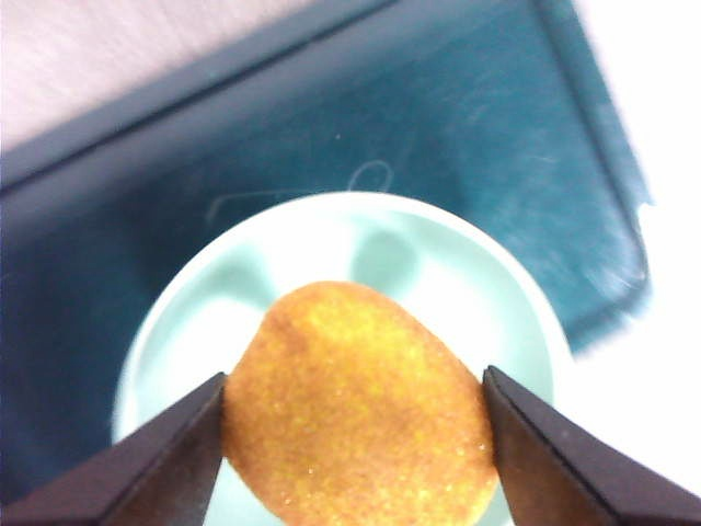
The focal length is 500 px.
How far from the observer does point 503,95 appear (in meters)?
0.190

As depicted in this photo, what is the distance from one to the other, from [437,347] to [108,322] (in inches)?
4.86

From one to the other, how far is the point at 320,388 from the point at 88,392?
11.6 centimetres

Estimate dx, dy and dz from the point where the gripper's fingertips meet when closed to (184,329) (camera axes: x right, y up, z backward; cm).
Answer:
(-5.4, 1.0, -2.7)

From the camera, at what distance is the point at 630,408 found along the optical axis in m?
0.213

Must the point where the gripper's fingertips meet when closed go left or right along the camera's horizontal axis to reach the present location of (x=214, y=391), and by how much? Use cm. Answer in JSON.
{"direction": "left", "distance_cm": 3.2}

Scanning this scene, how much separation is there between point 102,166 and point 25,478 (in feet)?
0.378

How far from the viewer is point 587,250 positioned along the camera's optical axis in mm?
200

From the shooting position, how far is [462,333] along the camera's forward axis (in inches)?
7.74

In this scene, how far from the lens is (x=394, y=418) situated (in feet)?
0.358

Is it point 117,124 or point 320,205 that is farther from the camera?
point 117,124

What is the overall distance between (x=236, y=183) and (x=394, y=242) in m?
0.062

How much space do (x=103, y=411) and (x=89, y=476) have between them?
0.117 meters

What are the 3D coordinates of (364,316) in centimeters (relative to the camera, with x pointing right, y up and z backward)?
(0.1, -1.3, -12.0)

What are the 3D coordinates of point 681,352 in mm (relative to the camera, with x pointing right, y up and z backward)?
(138, -38, -214)

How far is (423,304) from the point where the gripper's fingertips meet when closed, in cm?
7.6

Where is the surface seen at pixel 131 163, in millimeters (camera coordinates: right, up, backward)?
(-80, 35, -176)

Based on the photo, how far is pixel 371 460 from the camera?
0.108 meters

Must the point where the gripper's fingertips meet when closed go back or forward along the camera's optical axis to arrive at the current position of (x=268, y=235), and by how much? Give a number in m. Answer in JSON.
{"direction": "forward", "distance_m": 0.029}

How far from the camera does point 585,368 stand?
209 millimetres

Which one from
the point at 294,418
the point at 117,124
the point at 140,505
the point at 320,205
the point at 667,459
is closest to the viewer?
the point at 140,505

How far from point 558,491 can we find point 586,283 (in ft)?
0.443

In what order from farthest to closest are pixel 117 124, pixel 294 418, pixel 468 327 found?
pixel 468 327 > pixel 117 124 > pixel 294 418

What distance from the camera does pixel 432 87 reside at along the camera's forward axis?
187 millimetres

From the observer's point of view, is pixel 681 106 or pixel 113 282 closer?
pixel 113 282

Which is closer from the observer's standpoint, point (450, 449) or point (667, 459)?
point (450, 449)

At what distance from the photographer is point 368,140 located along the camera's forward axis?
0.186 m
